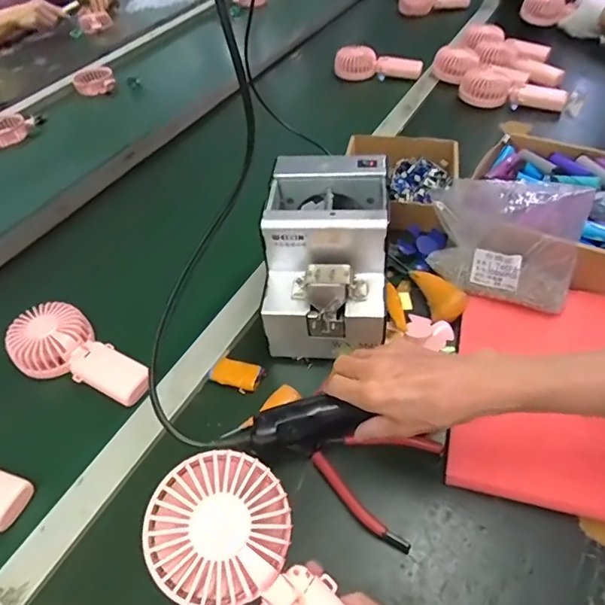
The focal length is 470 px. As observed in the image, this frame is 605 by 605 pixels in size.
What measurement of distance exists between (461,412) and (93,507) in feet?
1.117

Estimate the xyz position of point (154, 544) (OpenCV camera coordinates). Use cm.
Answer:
(-8.4, 13.8, 26.9)

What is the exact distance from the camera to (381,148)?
0.718m

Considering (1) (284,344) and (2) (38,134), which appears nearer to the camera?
(1) (284,344)

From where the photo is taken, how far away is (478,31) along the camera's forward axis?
0.925m

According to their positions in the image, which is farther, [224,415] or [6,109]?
[6,109]

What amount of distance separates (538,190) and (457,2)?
37.32 inches

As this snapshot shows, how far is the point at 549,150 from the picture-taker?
2.097 ft

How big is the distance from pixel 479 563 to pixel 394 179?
492mm

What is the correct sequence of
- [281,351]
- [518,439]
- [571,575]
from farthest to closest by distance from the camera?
[281,351]
[518,439]
[571,575]

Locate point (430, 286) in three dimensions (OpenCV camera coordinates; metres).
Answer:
(0.150, -0.019, 0.557)

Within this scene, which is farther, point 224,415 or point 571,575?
point 224,415

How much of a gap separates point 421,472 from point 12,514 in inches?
14.70

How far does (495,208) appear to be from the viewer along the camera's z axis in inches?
19.70

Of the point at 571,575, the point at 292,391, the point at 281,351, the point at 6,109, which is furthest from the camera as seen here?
the point at 6,109

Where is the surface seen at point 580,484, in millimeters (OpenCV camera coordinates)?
(235, 154, 399)

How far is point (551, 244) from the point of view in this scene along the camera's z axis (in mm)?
488

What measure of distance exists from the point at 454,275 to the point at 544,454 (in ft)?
0.712

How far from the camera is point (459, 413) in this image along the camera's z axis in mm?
370

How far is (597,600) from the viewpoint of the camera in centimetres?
35.5

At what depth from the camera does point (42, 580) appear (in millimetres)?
387

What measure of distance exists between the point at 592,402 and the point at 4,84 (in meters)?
1.289

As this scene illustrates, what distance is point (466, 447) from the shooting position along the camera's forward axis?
0.416 meters
